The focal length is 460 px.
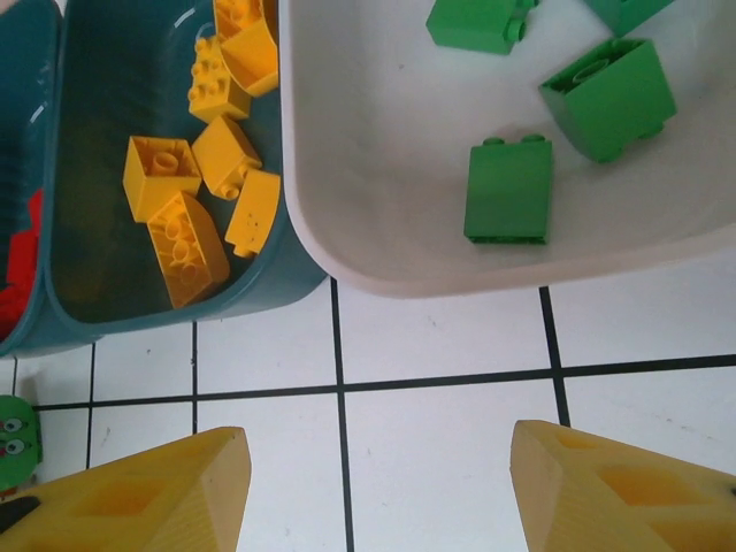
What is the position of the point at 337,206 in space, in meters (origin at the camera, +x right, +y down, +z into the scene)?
(-0.012, -0.029, 0.177)

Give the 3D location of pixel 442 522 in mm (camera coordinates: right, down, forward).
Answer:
(31, 102, 190)

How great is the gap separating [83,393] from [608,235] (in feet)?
1.108

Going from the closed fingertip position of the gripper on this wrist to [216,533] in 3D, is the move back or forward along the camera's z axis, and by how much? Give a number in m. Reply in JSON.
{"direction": "back", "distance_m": 0.017}

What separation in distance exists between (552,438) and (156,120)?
1.050 feet

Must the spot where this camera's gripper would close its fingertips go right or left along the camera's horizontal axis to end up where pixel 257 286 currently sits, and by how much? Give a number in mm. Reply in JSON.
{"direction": "left", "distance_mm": 46}

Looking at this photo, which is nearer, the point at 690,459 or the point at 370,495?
the point at 690,459

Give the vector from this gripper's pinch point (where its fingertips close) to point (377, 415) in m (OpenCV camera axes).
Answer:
(0.003, 0.028, 0.118)

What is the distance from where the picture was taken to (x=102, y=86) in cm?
28.3

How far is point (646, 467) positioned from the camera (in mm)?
69

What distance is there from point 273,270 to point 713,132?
0.170 meters

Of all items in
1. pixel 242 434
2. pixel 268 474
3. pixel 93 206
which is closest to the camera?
pixel 242 434

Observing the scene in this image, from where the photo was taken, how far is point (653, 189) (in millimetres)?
169

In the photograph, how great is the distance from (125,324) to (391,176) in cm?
13.9

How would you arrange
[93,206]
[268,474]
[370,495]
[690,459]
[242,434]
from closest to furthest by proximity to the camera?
[242,434], [690,459], [370,495], [268,474], [93,206]

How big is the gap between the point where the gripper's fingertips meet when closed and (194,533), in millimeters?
38

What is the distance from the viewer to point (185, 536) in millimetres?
65

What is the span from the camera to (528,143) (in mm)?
178

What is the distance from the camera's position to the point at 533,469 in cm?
8.1

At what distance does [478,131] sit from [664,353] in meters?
0.118

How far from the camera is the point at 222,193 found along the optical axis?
0.262 m

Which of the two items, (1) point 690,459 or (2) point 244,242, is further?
(2) point 244,242

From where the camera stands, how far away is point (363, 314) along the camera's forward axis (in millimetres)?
222

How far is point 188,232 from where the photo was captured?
0.852 ft

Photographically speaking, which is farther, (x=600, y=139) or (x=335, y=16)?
(x=335, y=16)

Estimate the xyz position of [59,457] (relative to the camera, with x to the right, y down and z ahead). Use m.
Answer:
(-0.216, 0.124, 0.316)

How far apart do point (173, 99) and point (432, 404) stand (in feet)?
0.868
